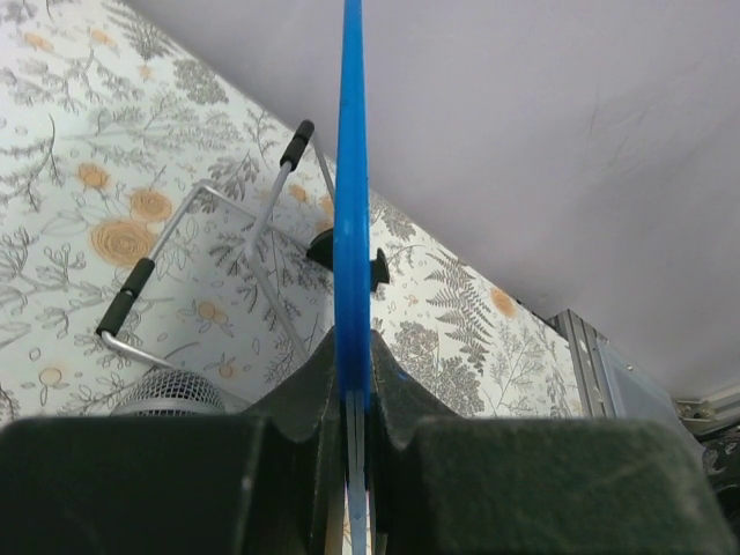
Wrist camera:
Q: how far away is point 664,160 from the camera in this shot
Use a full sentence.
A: Point 664,160 sits 18.7 inches from the camera.
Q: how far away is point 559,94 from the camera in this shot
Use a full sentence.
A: Point 559,94 sits 17.7 inches from the camera.
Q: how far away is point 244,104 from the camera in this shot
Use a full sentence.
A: Point 244,104 sits 17.8 inches from the camera.
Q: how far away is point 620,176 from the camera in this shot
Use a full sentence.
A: Point 620,176 sits 19.5 inches from the camera.
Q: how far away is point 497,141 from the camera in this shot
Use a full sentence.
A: Point 497,141 sits 19.4 inches from the camera.
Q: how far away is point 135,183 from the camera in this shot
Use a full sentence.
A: Point 135,183 sits 12.4 inches from the camera.
